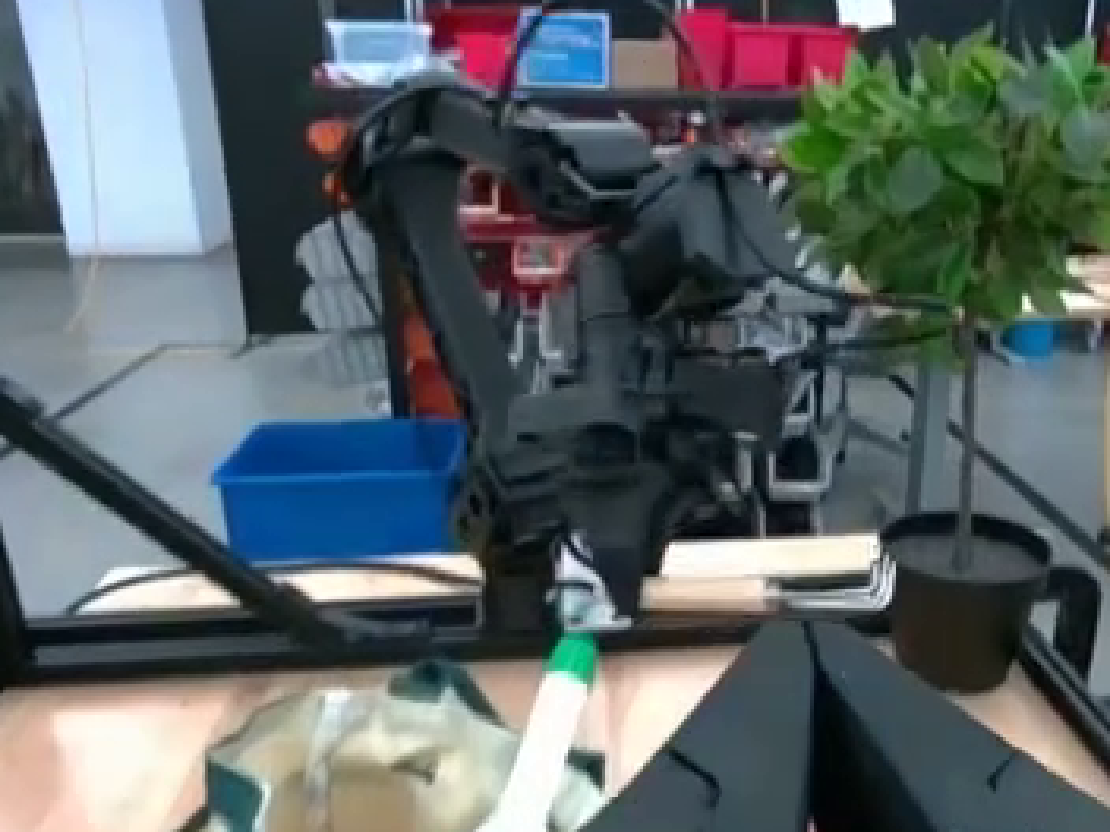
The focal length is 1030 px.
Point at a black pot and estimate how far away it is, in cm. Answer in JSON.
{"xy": [957, 606], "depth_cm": 67.4}
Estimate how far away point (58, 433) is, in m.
0.658
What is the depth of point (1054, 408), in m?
4.251
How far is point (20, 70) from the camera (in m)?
4.916
